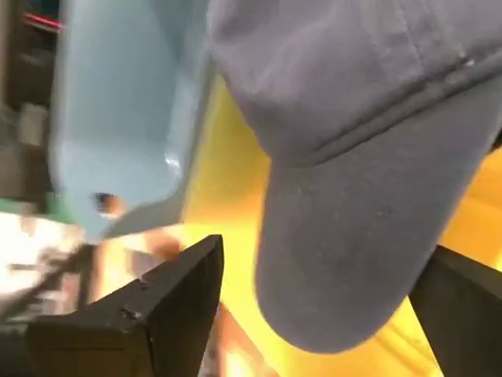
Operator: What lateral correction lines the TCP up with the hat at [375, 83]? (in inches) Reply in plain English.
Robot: Seen from the wrist camera, the hat at [375, 83] is offset from the fingertips by 0.5 inches right.
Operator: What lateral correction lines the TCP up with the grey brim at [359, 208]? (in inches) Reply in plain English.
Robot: Seen from the wrist camera, the grey brim at [359, 208] is offset from the fingertips by 0.4 inches right.
